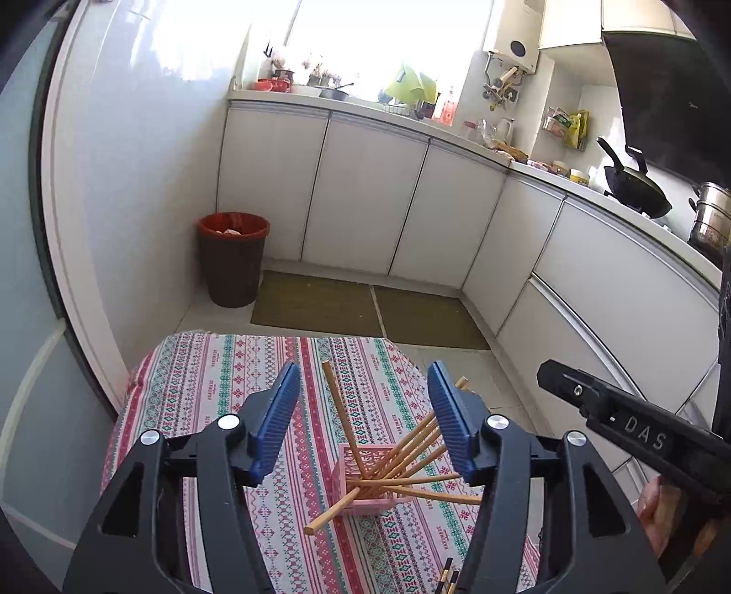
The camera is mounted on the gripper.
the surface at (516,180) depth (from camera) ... 1016 millimeters
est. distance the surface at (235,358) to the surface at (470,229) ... 1126 millimeters
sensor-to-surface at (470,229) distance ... 1217 millimeters
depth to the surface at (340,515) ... 295 millimeters
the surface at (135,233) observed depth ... 466 millimeters
